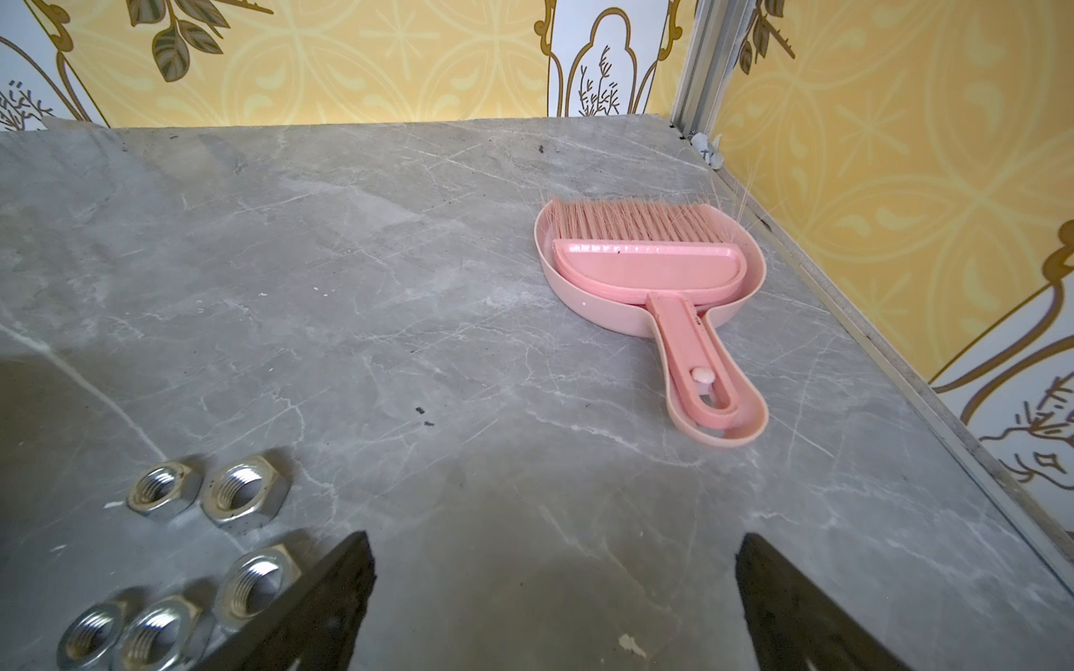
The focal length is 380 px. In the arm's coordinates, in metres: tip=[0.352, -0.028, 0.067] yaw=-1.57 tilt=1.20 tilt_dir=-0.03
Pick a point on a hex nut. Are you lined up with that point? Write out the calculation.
Hex nut: at (162, 495)
Spot straight below the gripper: (539, 601)
Offset right in the image: about -0.156 m
Offset up in the image: about 0.031 m
Image right, in the arm's axes = (cos(yaw), sin(yaw)) = (cos(-1.57), sin(-1.57)) = (0.001, -1.000)
Image up, in the arm's axes = (-sin(yaw), cos(yaw)) = (1.000, 0.001)
Move = offset right * image right + offset up * image up = -0.156 * (0.001, -1.000) + 0.031 * (1.000, 0.001) = (0.031, 0.156) m
New position = tip + move = (0.352, -0.028) + (0.031, 0.156) = (0.383, 0.128) m
Distance to move = sqrt(0.031^2 + 0.156^2) = 0.159 m
Lined up (within 0.02 m)? 0.159 >= 0.02, so no
